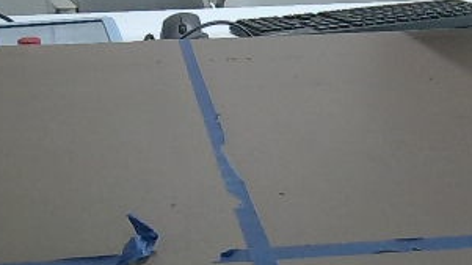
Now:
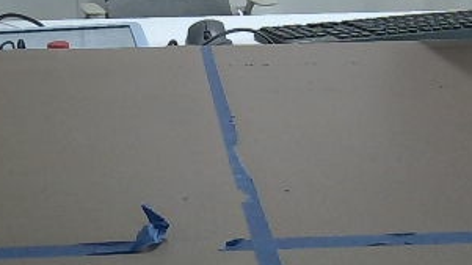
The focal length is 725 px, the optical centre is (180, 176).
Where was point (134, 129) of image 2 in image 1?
[114, 130]
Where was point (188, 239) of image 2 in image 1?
[180, 250]
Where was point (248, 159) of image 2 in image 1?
[238, 160]
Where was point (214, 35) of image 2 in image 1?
[190, 28]
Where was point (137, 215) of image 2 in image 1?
[122, 226]
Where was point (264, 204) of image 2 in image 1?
[258, 210]
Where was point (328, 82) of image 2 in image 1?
[315, 76]
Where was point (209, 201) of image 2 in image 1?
[199, 207]
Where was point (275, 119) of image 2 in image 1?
[262, 117]
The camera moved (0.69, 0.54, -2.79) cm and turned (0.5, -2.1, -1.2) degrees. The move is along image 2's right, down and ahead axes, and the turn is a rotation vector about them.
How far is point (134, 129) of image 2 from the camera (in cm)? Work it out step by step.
In image 1: (114, 130)
Lens distortion: small
Corrected for the turn = (114, 130) rotated by (-0.5, 2.1, 1.2) degrees = (142, 135)
Parallax in x = 142 − 134 = 8 px, too small to triangulate
Estimated depth ≈ 48.6 cm
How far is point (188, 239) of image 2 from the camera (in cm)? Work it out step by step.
In image 1: (180, 250)
Lens distortion: small
Corrected for the turn = (180, 250) rotated by (-0.5, 2.1, 1.2) degrees = (205, 257)
Parallax in y = 257 − 239 = 18 px
Pixels from centre = 257 − 176 = 81 px
Depth = (focal length × move down − pixels from centre × move ahead) ÷ parallax = (725 × 0.54 − 81 × (-2.79)) ÷ 18 = (391.5 − (-225.99)) ÷ 18 = 617.49 ÷ 18 = 34.3 cm
